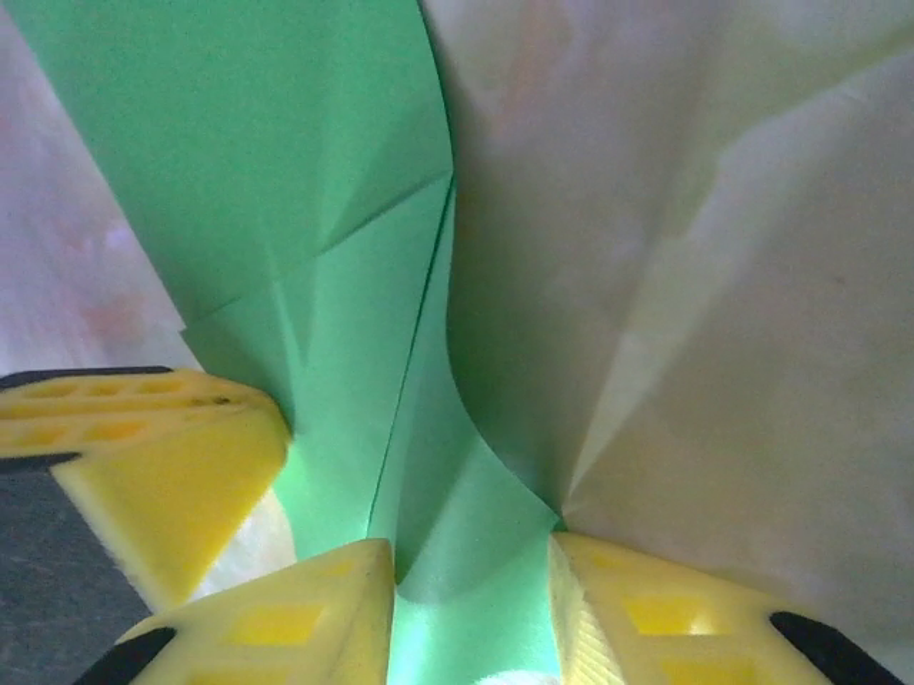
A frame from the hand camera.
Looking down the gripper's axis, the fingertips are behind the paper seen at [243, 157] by 1.4 inches.
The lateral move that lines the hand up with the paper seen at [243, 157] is 1.6 inches left.
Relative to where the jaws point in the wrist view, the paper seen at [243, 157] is 2.4 inches up.
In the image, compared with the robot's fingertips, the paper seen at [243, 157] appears higher.
